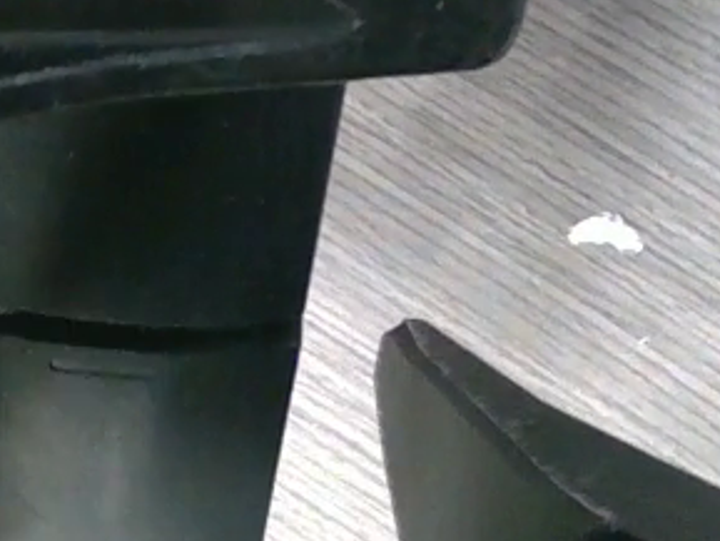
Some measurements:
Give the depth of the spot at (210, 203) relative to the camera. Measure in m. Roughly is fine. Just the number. 0.09
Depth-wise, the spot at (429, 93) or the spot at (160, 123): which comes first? spot at (160, 123)
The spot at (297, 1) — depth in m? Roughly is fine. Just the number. 0.07
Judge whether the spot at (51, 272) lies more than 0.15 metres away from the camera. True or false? False.
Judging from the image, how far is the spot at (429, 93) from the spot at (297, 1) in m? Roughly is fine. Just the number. 0.10
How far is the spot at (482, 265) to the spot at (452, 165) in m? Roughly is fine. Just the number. 0.02
